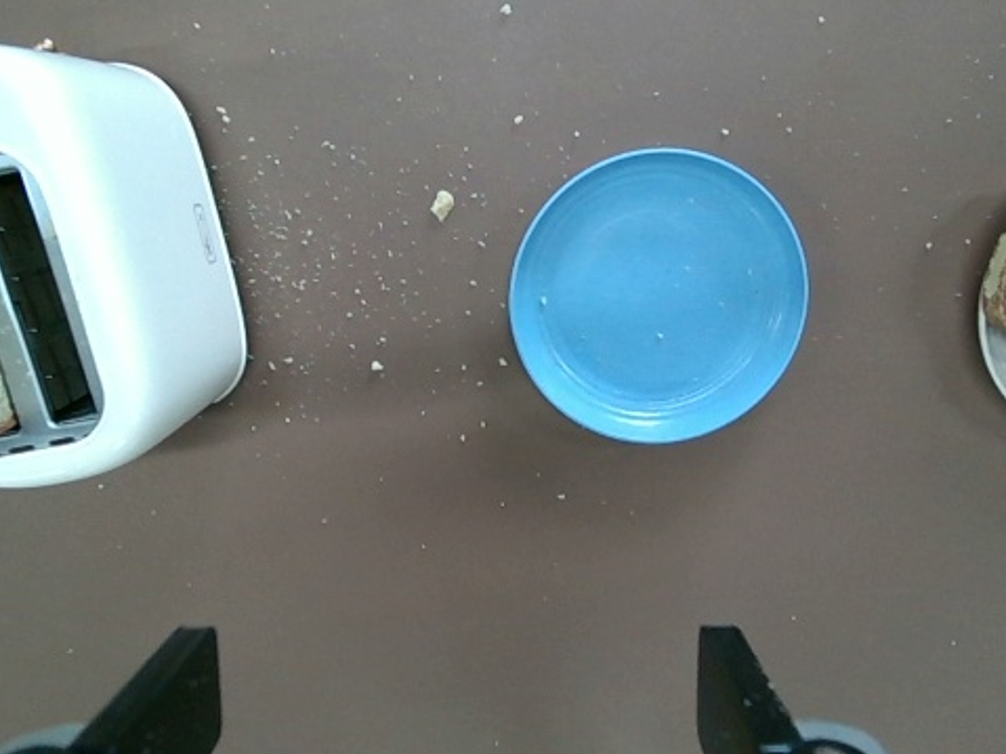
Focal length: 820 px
1. Sweeping your eyes across from the right edge, would the blue plate at pixel column 658, row 280 be seen after or before the midpoint?
A: after
B: before
B
2. If you kept only the pixel columns with index above width / 2, would the toaster still be visible?
A: yes
B: no
B
